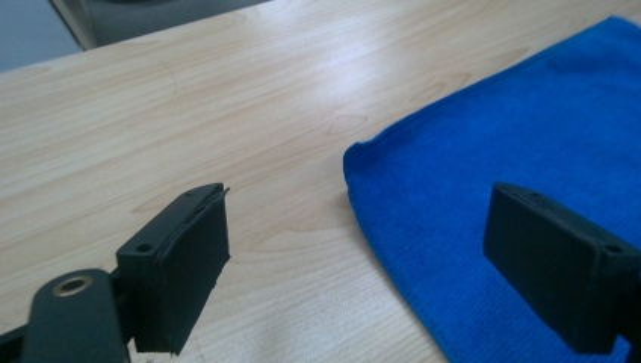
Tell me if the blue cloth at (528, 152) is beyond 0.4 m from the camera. Nope
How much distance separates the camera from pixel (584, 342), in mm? It's 67 mm away.
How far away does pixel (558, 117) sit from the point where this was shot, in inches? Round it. 9 in.
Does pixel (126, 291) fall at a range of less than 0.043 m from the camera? Nope
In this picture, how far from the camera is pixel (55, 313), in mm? Approximately 54 mm.
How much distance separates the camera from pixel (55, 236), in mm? Looks like 174 mm.
